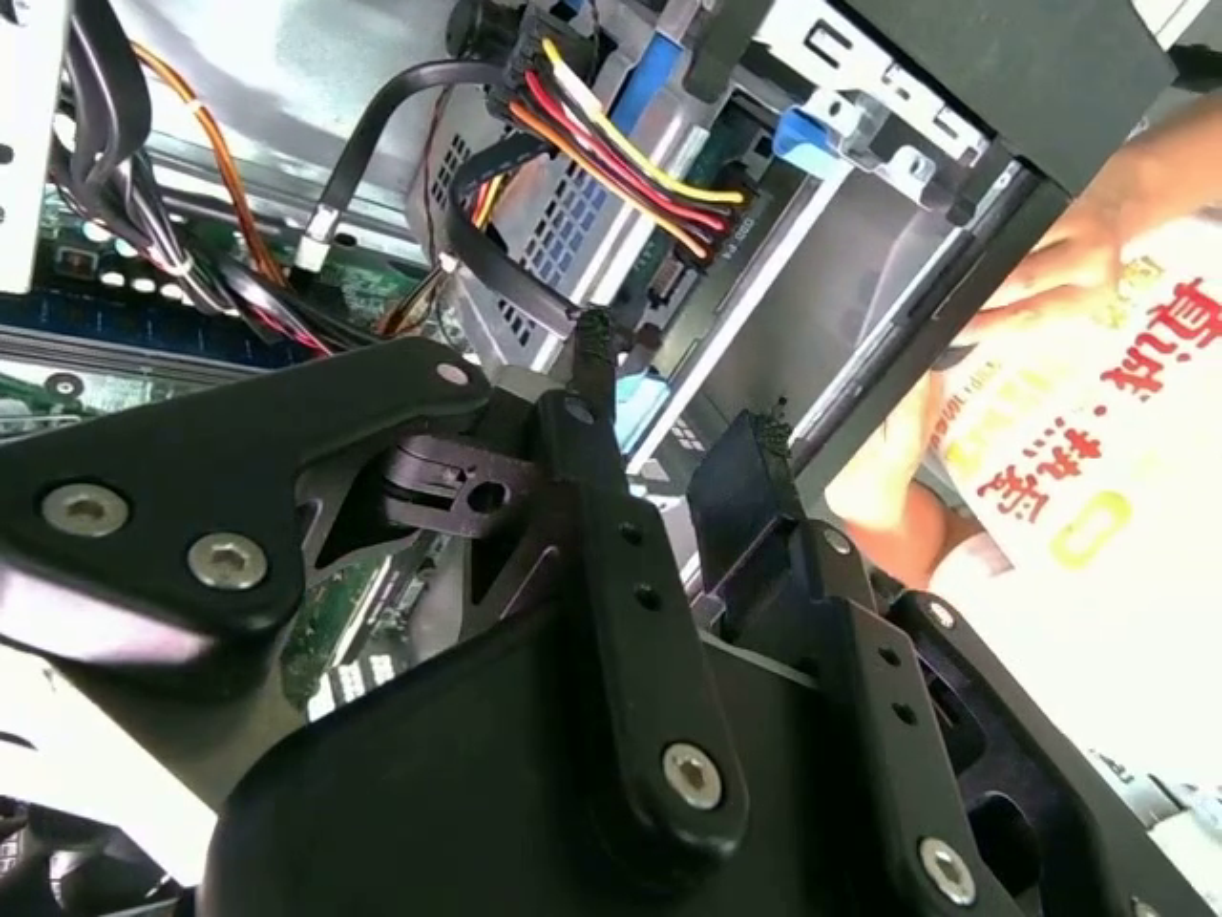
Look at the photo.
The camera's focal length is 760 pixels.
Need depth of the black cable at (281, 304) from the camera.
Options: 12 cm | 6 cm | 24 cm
24 cm
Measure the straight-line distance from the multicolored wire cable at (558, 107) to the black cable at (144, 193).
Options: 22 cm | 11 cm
11 cm
